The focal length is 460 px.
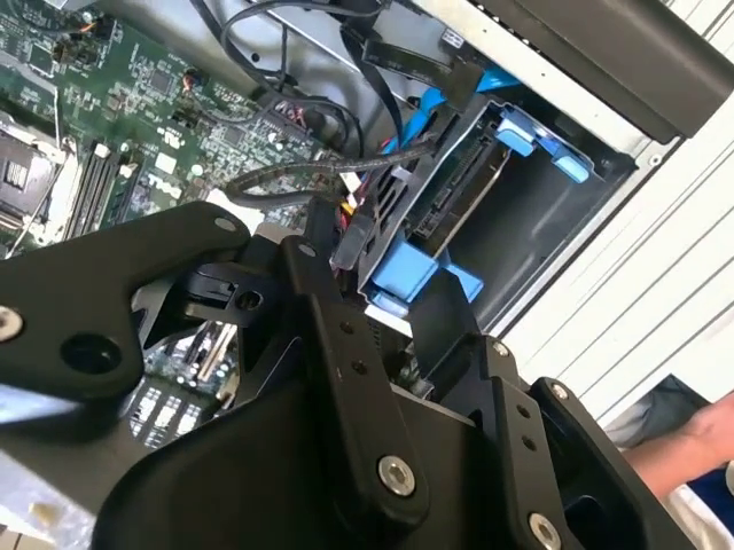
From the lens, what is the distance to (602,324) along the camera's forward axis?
424mm

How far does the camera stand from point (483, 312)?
24.9 cm

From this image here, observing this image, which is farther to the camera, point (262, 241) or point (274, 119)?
point (274, 119)

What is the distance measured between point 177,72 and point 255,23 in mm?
64

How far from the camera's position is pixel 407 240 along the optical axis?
21.9 centimetres

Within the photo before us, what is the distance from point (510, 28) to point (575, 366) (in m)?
0.37

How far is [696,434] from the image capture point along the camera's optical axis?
60.9 centimetres

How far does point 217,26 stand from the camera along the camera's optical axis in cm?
30.6

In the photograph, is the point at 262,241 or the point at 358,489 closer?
the point at 358,489

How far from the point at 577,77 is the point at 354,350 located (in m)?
0.15

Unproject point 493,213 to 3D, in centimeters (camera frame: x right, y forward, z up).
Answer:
(8.3, 29.4, 3.8)

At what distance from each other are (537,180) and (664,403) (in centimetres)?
62.6

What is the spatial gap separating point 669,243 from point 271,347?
394 mm

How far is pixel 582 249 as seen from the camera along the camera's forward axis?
208 mm

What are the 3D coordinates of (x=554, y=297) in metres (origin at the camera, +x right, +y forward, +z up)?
(0.171, 0.411, -0.022)

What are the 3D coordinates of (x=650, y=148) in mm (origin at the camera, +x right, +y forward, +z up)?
(116, 183, 51)

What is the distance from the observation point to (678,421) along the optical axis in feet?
2.29

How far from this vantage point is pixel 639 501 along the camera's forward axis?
0.09 metres

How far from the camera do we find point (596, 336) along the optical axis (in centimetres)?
43.2

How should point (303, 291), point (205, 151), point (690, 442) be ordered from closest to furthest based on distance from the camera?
point (303, 291)
point (205, 151)
point (690, 442)

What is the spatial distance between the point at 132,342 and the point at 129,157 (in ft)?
1.05

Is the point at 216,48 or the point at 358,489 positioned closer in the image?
the point at 358,489

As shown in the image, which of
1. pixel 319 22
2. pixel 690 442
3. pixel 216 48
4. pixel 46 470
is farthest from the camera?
pixel 690 442
